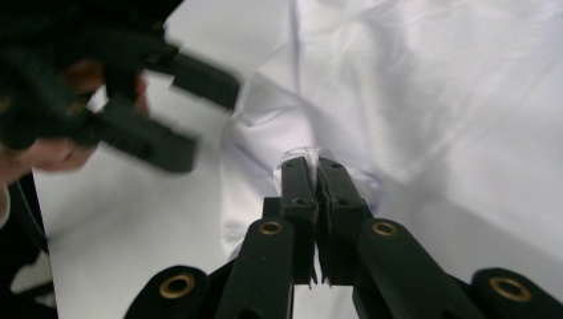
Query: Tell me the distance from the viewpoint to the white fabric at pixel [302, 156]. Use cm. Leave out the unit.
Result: 13.0
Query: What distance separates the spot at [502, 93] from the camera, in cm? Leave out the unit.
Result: 15.1
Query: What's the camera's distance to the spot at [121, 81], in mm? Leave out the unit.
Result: 168
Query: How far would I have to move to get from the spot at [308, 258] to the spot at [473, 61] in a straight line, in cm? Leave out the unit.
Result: 16.1
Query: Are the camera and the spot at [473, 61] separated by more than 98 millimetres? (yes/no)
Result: Yes.
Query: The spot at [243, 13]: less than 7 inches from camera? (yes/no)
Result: No.
